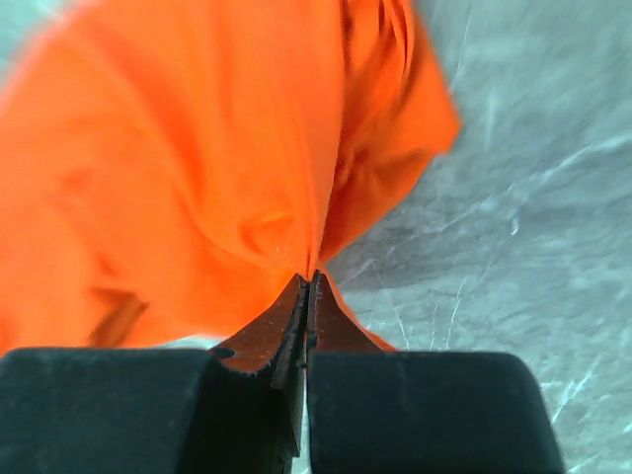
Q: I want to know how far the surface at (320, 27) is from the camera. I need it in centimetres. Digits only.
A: 19.1
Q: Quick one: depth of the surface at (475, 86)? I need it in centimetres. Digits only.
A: 20.5
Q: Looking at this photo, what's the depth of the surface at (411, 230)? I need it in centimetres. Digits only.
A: 22.6
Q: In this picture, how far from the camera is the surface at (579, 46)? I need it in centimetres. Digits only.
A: 19.6
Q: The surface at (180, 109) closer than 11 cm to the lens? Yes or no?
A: no
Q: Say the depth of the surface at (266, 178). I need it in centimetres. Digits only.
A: 21.1
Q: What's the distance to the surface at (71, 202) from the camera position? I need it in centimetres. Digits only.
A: 22.9
